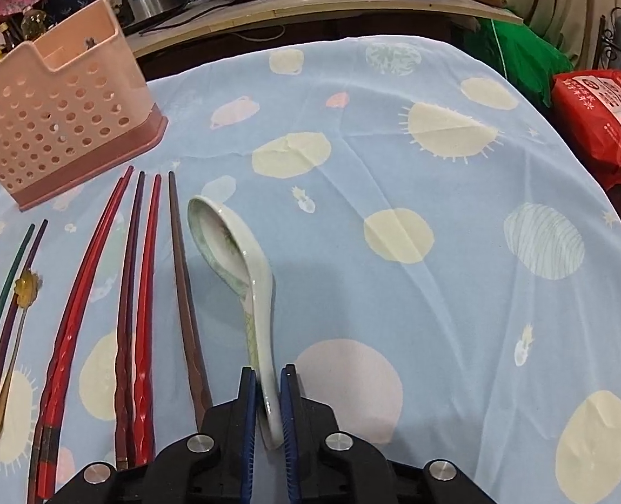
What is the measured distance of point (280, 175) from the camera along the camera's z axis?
7.65 inches

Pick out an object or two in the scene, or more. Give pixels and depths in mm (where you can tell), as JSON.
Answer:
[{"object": "white ceramic soup spoon", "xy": [234, 257], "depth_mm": 149}, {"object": "red bag", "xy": [611, 116]}]

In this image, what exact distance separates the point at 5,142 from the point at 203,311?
263 millimetres

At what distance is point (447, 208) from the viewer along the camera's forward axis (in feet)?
0.53

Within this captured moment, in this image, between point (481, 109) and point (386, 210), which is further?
point (481, 109)

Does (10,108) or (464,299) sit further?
(10,108)

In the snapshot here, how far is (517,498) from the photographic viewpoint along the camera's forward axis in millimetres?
77

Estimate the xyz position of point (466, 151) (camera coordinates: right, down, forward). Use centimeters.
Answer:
(9.6, -6.3, 18.4)

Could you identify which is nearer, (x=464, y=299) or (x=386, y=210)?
(x=464, y=299)

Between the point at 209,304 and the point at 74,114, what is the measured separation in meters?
0.21

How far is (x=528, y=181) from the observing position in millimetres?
161

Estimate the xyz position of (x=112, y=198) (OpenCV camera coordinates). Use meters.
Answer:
(-0.142, -0.044, 0.212)

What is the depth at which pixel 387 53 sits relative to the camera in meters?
0.27

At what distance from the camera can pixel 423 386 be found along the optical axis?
111mm

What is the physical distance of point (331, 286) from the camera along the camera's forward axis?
143mm

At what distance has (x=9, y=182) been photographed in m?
0.23

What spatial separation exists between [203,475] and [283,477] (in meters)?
0.05

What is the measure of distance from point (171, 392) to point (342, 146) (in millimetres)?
168
